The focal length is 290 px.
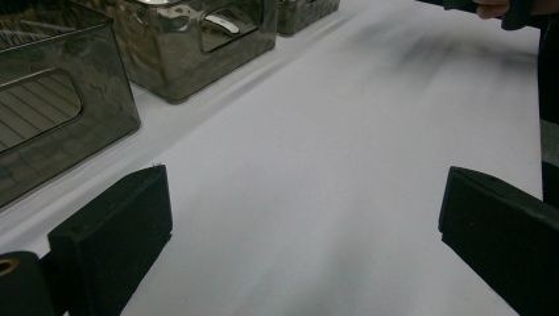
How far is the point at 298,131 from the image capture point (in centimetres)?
22.7

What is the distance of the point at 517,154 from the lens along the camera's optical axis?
8.98 inches

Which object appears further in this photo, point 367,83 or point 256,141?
point 367,83

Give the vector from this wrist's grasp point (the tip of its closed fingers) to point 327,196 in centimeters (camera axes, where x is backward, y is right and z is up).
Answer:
(-7.0, 2.1, -1.7)

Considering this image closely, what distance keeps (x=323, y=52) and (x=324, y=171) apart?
185 mm

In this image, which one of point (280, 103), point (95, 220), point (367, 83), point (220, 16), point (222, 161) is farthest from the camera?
point (220, 16)

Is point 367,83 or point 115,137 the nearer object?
point 115,137

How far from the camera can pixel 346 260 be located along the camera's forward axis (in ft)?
0.51

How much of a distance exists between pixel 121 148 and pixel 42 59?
0.234 feet

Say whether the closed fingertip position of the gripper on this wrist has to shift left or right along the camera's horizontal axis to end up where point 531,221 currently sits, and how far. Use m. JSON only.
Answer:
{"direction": "right", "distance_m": 0.044}

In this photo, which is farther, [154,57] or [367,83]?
[367,83]

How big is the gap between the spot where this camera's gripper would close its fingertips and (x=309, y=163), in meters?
0.09

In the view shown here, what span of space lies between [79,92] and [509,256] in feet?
0.67

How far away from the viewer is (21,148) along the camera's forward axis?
151 millimetres

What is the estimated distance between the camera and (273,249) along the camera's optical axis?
0.15 m

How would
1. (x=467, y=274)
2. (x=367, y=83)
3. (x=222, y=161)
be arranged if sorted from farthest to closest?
(x=367, y=83) > (x=222, y=161) > (x=467, y=274)

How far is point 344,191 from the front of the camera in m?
0.19

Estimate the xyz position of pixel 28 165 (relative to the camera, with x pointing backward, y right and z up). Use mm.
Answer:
(-157, -139, -4)

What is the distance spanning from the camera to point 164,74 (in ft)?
0.71

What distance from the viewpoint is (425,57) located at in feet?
1.11

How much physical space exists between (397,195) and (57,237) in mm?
181

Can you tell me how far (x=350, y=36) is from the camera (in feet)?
1.19

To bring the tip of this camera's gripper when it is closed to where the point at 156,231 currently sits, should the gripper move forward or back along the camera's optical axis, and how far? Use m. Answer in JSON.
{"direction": "back", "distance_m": 0.034}

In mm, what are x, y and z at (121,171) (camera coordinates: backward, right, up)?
(-184, -102, -9)

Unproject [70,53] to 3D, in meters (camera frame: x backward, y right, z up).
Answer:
(-0.150, -0.111, 0.056)

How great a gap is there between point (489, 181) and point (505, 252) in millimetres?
18

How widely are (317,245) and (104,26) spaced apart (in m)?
0.17
